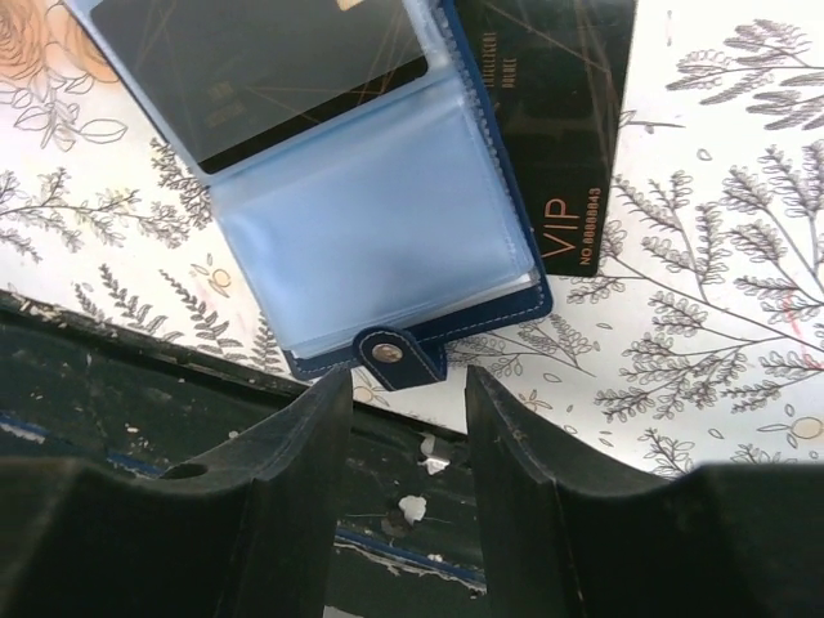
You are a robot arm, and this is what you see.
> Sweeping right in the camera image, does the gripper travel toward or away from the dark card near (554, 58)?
toward
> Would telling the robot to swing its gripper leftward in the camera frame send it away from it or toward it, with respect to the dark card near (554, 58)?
away from it
